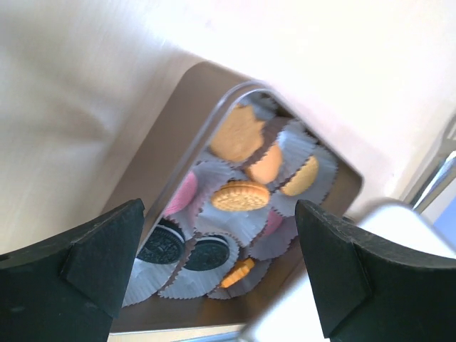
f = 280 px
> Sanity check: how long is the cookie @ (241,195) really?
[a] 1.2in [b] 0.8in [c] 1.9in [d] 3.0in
c
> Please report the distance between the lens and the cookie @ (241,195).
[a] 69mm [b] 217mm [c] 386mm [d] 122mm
b
